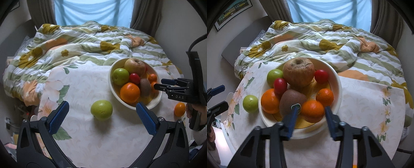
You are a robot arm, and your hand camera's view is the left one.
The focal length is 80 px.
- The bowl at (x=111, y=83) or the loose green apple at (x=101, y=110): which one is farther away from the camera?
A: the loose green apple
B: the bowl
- B
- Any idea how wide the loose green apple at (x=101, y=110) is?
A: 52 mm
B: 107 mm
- A
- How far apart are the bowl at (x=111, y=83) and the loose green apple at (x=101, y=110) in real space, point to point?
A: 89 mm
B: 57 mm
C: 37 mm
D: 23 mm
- A
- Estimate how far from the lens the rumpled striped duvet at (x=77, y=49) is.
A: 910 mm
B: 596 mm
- B
